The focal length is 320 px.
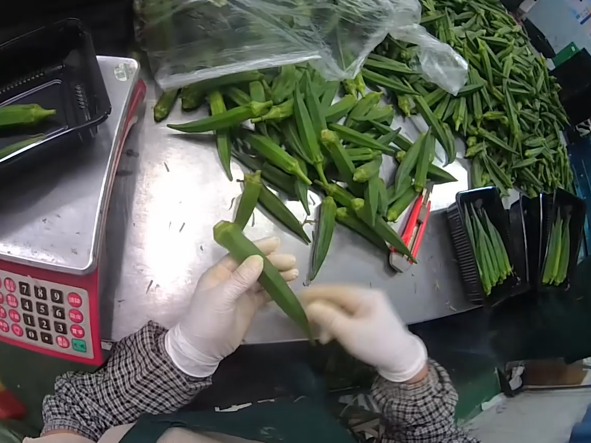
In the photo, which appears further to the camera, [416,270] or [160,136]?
[416,270]

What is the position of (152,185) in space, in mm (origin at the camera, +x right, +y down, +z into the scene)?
(-168, -40, 343)

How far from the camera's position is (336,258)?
407mm

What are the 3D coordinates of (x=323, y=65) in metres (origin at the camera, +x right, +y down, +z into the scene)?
(0.042, -0.216, 0.401)

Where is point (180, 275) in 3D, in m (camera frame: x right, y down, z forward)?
(-0.125, 0.061, 0.329)

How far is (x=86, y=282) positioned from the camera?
221 mm

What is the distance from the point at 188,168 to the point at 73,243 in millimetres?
184

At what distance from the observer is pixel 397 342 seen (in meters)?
0.274

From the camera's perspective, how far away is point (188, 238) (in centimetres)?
34.0

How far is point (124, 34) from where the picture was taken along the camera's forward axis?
31.2cm

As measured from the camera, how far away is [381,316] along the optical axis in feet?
0.903

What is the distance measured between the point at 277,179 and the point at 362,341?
21.4 centimetres

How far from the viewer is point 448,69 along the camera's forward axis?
0.495 metres

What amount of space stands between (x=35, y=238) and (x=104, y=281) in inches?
4.16

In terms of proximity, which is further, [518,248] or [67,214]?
[518,248]

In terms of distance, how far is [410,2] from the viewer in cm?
42.7

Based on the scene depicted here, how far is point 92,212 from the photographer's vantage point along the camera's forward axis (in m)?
0.215

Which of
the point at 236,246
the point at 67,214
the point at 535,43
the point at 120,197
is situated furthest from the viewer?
the point at 535,43

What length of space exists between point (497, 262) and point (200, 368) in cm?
49.9

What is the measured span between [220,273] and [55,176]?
0.179 m

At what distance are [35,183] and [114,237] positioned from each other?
4.92 inches

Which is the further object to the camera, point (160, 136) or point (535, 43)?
point (535, 43)

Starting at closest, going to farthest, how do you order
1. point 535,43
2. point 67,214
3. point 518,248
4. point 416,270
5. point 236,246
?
1. point 67,214
2. point 236,246
3. point 416,270
4. point 518,248
5. point 535,43
